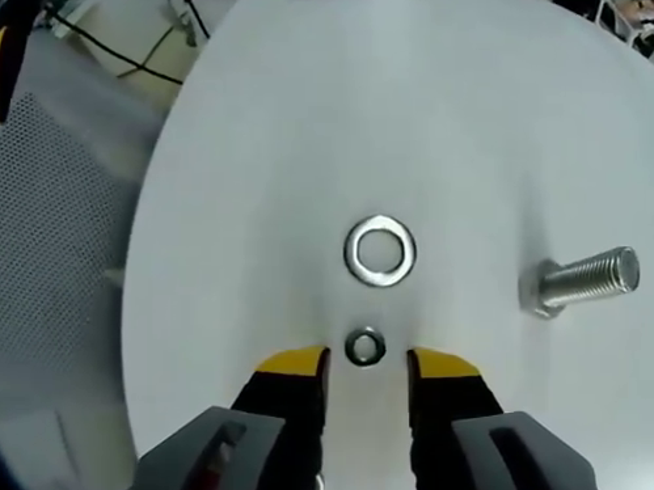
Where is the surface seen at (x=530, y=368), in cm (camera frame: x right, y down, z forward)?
(10.6, 6.9, 10.8)

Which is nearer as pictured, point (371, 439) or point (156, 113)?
point (371, 439)

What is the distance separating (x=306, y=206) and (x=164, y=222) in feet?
0.30

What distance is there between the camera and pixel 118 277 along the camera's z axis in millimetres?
155

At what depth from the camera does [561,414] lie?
0.10m

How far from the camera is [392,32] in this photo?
175mm

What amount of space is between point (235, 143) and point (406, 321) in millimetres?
142

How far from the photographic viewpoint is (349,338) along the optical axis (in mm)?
126

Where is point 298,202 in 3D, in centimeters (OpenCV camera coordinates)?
(-1.5, -2.2, 14.5)

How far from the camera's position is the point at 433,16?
0.586ft

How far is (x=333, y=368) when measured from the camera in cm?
12.3

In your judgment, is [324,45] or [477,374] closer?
[477,374]

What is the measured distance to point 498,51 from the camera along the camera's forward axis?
16.1 cm

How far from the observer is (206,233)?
147 mm

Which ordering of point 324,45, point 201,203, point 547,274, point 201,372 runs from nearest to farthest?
point 547,274, point 201,372, point 201,203, point 324,45

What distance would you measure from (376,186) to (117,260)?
183mm

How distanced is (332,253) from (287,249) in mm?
23

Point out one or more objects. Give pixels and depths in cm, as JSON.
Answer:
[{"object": "small washer", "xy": [365, 346], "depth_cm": 12.4}, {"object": "large washer", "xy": [382, 252], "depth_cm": 13.4}, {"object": "bolt", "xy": [581, 279], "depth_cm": 7.7}]
